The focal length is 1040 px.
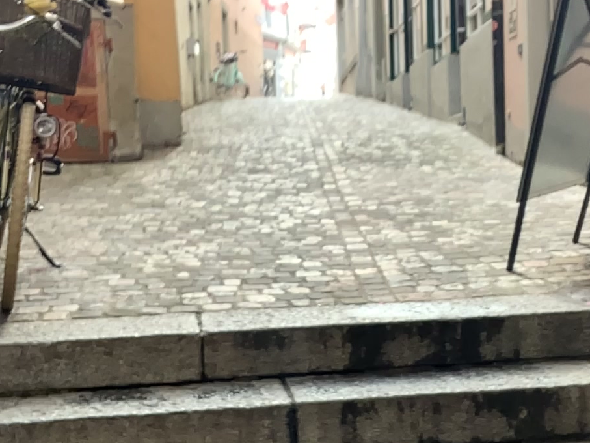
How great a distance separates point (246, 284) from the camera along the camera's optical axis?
3.79 meters

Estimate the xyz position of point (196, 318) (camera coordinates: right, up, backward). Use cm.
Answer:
(-31, -31, -335)

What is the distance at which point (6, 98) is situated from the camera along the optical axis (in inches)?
133

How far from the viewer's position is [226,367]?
3.08 m

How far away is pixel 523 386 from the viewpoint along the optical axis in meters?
2.87

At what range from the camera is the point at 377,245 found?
428 centimetres

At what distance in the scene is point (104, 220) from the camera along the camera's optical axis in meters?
4.77

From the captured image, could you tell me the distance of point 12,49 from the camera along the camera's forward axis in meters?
3.41

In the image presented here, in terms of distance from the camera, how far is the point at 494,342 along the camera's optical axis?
3305mm

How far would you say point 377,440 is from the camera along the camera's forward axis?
278 cm
